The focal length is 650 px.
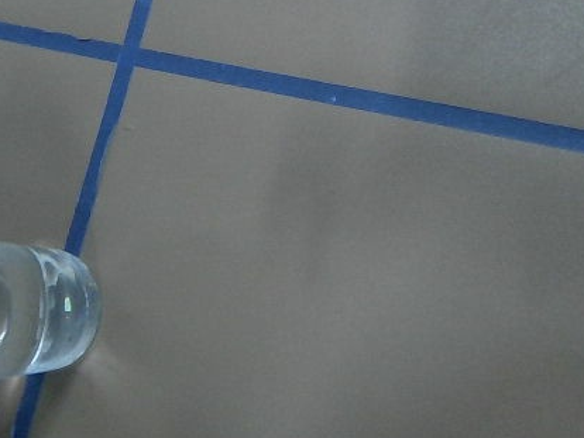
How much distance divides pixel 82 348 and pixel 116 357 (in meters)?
0.017

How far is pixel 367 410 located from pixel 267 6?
199 mm

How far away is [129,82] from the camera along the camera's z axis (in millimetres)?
337

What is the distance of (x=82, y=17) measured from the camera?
1.142 feet

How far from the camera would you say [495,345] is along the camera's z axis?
282 mm

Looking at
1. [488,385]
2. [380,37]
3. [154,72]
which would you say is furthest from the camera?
[154,72]

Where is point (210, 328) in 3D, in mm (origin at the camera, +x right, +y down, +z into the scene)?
(-38, 52, 315)

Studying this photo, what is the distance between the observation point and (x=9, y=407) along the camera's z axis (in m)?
0.339

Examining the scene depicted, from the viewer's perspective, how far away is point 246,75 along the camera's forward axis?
1.051 feet

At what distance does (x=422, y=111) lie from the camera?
0.297m

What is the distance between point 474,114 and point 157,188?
0.518ft

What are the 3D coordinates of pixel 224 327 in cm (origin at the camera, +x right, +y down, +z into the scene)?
(-3.2, 5.1, 31.3)

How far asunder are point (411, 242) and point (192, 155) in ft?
0.380

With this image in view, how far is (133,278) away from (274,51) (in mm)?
132

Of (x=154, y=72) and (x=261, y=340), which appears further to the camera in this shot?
(x=154, y=72)

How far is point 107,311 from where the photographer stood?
330 millimetres

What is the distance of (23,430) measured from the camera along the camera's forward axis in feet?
1.101

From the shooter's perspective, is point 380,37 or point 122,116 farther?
point 122,116

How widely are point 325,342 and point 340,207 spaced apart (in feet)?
0.204

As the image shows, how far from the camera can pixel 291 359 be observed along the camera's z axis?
0.997 feet

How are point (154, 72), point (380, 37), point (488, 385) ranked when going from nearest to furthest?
point (488, 385) → point (380, 37) → point (154, 72)

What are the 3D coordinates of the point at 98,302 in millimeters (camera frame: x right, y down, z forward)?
(-96, 41, 331)

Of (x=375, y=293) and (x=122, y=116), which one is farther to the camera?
(x=122, y=116)
